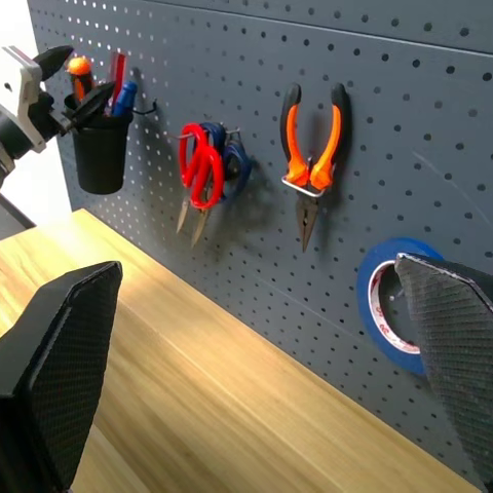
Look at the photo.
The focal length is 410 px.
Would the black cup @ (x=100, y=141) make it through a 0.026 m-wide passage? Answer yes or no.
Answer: no
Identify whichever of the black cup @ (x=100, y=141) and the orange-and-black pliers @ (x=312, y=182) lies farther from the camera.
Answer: black cup
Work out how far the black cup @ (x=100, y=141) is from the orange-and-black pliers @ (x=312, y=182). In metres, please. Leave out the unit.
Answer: 0.269
